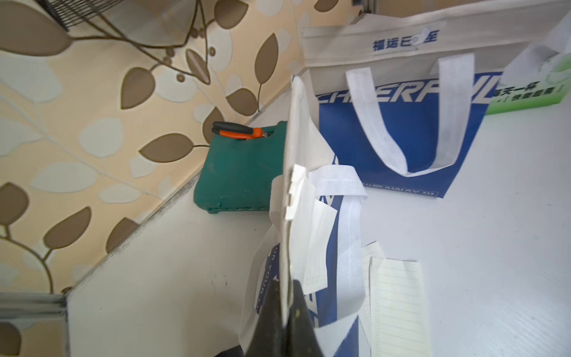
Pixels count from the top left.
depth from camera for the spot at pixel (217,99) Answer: 49.7 cm
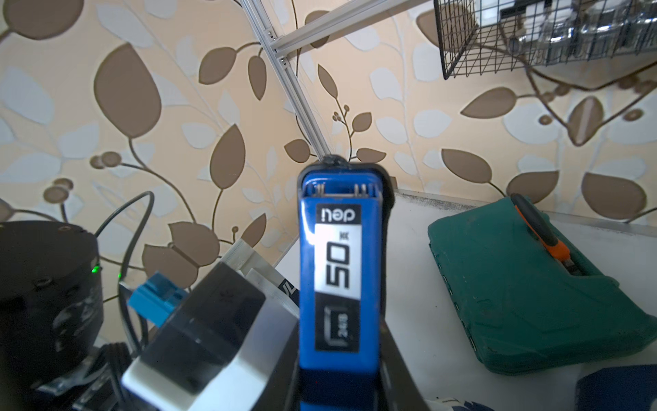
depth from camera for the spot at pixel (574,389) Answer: 27.9 cm
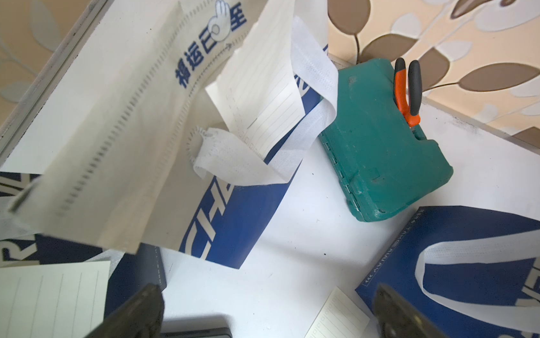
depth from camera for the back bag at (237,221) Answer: 18.8 cm
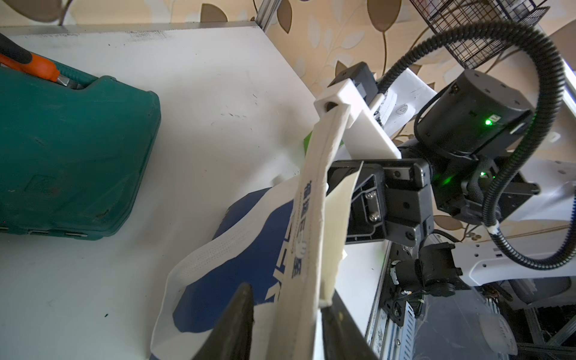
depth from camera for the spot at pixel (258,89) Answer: 50.6 cm
